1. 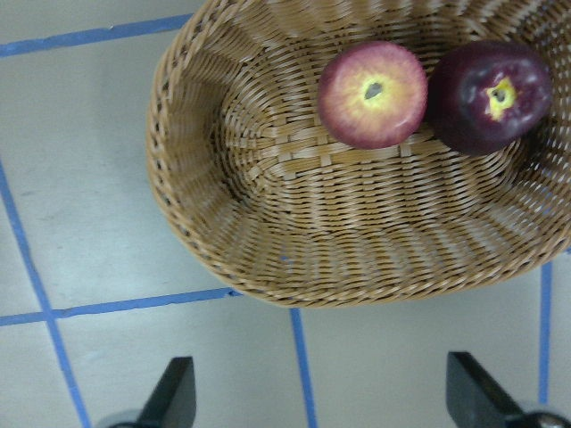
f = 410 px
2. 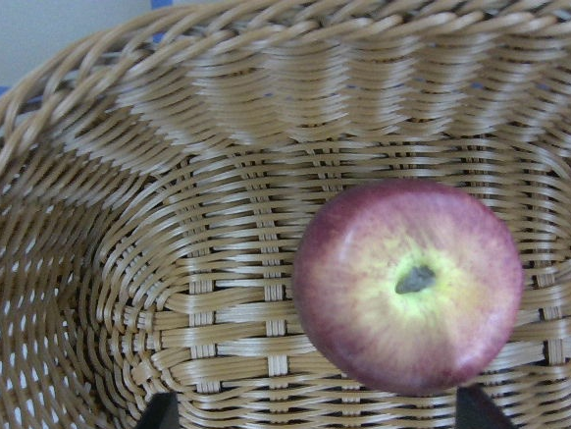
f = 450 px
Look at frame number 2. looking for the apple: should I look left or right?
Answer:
right
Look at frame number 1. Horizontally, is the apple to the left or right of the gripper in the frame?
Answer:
right
